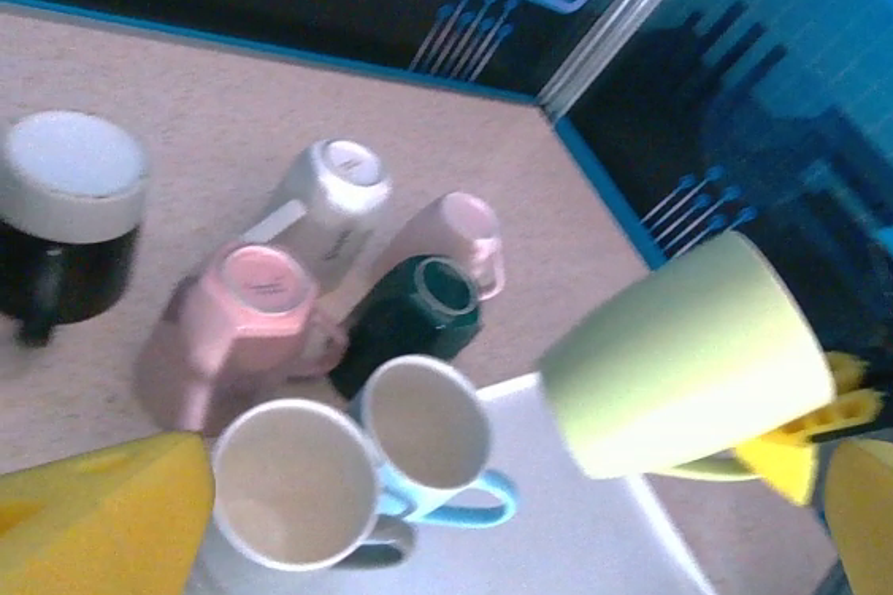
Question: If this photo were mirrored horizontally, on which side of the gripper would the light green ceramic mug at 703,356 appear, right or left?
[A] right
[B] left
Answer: B

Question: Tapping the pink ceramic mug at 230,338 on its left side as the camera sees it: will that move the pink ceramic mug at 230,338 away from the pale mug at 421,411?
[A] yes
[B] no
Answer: B

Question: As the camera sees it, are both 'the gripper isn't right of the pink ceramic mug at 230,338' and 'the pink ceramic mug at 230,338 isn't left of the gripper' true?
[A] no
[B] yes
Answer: A

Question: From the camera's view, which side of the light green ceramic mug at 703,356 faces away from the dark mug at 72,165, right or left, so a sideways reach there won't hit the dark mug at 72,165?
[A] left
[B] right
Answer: B

